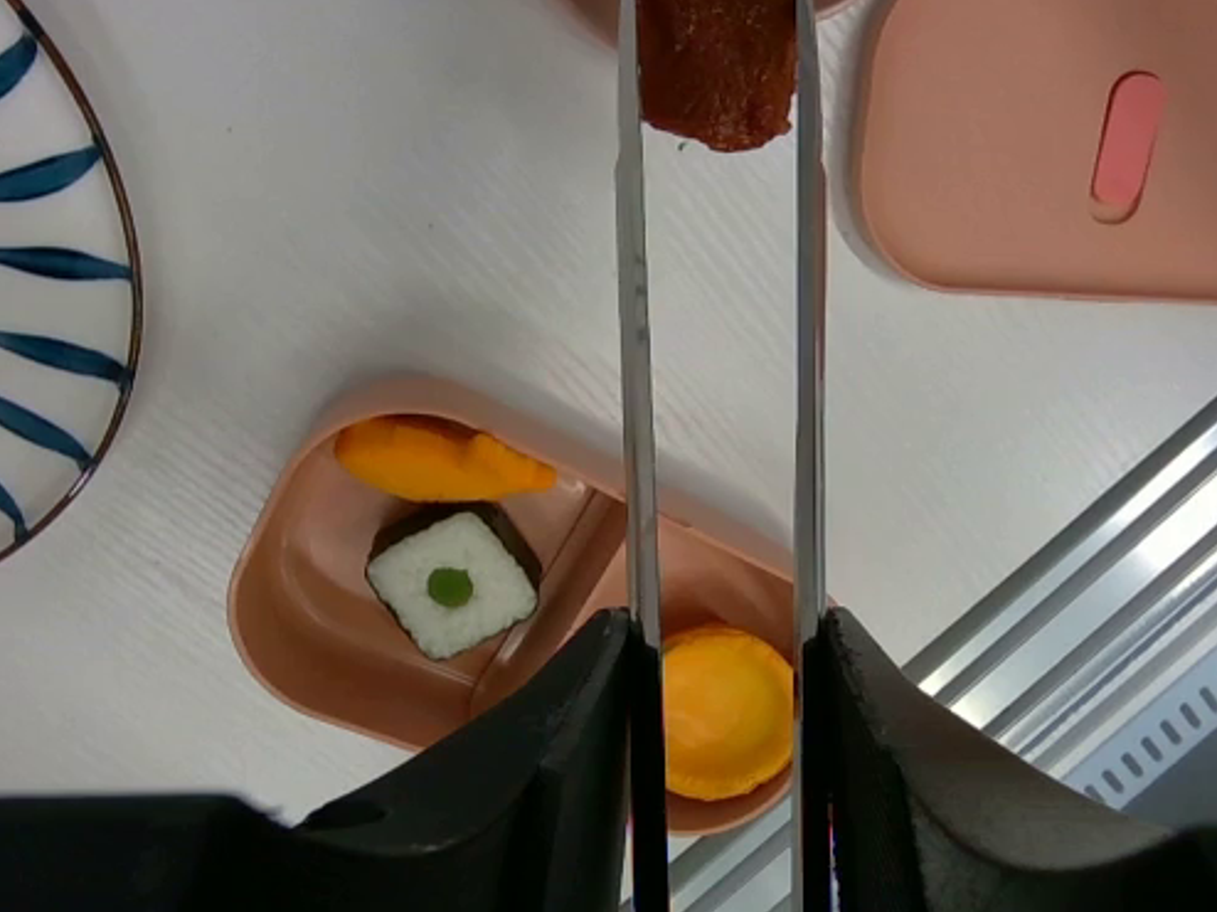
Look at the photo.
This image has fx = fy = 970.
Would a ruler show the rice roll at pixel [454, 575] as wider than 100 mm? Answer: No
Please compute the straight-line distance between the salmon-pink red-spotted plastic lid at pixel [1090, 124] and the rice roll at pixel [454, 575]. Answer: Roughly 24.5 cm
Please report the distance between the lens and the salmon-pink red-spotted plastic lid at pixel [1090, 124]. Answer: Roughly 30.5 cm
